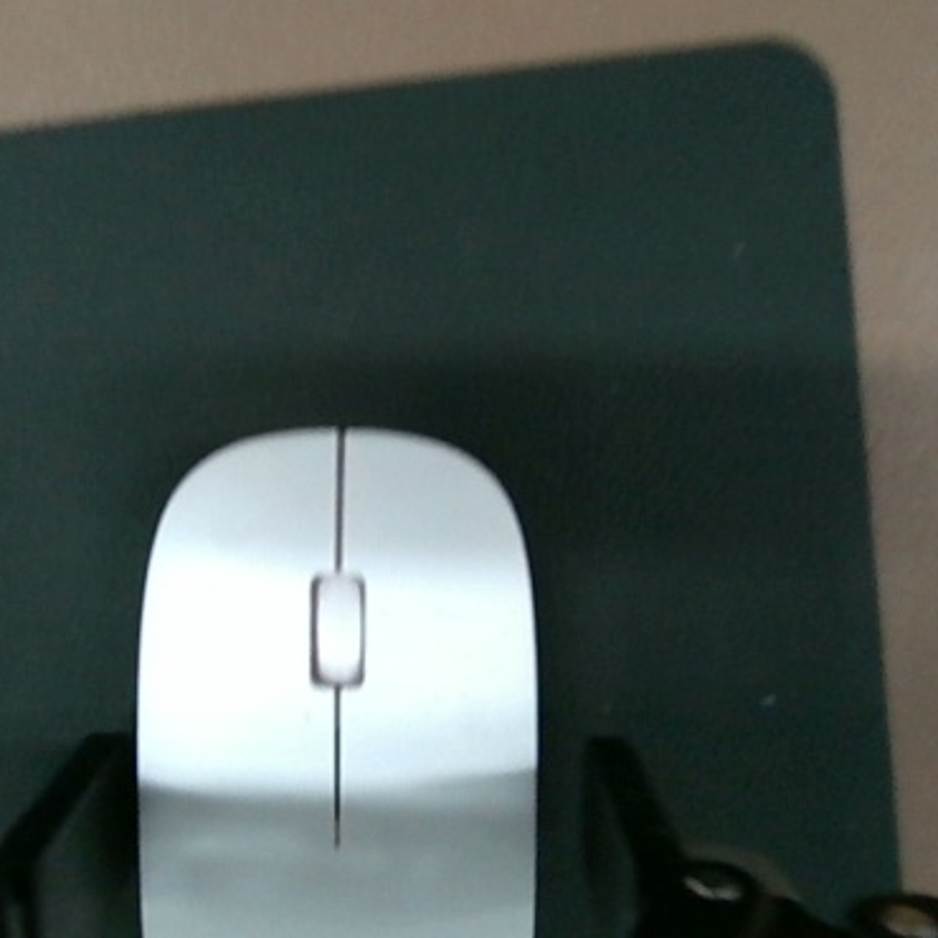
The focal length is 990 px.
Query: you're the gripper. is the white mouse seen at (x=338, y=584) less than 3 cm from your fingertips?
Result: No.
